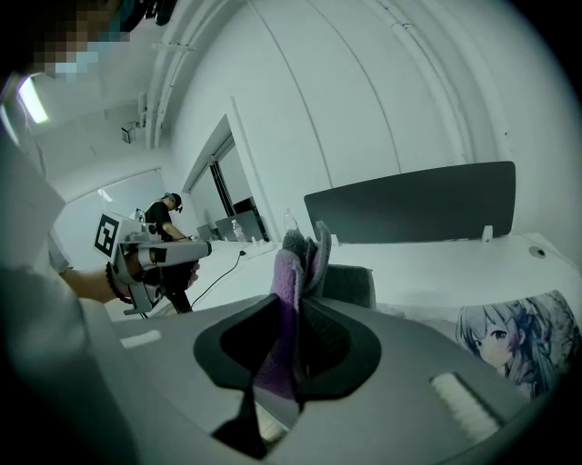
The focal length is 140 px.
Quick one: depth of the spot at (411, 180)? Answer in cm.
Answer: around 32.7cm
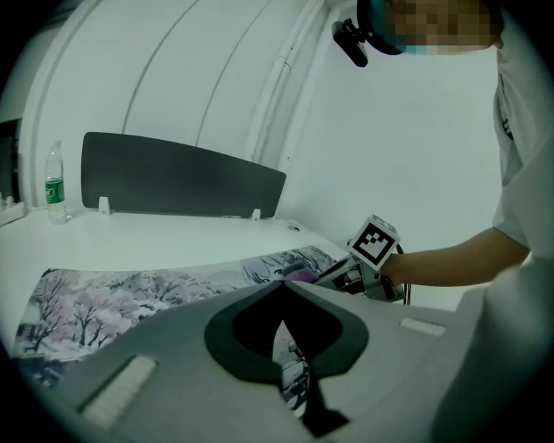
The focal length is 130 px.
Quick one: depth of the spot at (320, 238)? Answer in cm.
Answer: around 66.9cm
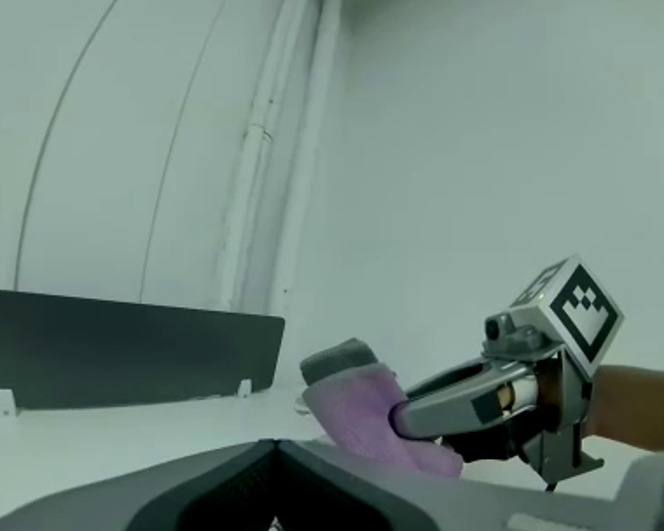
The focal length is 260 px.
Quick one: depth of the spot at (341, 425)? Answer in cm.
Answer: around 16.6cm
